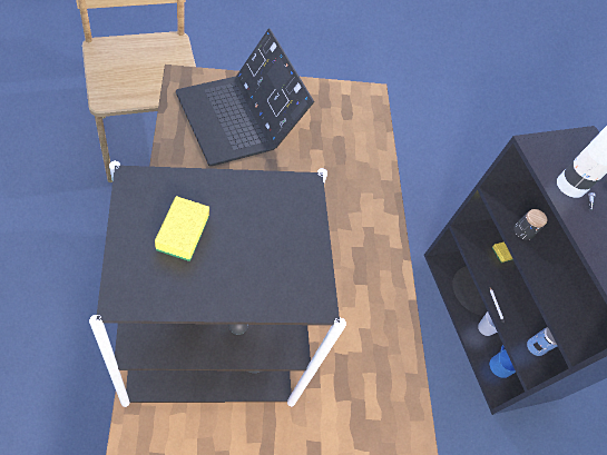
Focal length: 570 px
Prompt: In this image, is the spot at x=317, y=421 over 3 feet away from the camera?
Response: Yes

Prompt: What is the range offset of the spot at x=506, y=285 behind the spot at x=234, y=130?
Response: 1.5 feet

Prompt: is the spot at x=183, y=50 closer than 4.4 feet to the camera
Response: No

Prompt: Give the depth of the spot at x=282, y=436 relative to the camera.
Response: 4.3 feet

